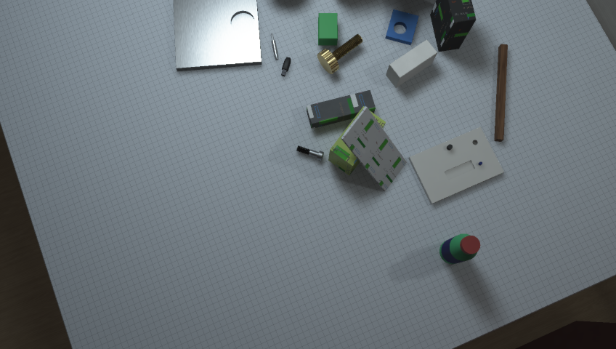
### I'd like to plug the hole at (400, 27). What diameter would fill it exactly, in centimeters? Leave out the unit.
2.7

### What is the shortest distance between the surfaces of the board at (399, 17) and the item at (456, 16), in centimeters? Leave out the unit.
2.6

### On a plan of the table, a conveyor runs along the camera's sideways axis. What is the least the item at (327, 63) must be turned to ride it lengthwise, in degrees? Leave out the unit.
38

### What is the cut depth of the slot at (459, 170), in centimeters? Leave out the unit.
0.3

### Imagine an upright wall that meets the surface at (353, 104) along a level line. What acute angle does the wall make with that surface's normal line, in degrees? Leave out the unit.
0

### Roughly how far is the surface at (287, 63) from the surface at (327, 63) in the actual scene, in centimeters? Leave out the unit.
8.6

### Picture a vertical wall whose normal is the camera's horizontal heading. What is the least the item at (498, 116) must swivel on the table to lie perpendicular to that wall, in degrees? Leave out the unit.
6

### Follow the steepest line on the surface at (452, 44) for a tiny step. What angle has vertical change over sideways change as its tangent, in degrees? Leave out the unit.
90

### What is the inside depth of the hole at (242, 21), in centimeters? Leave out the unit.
1.0

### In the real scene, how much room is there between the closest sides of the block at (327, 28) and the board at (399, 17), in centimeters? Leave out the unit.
9.7

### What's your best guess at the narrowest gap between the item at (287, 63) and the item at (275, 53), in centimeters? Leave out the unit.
1.2

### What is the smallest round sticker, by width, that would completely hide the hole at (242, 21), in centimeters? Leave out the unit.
4.8

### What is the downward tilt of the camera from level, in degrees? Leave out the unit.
77

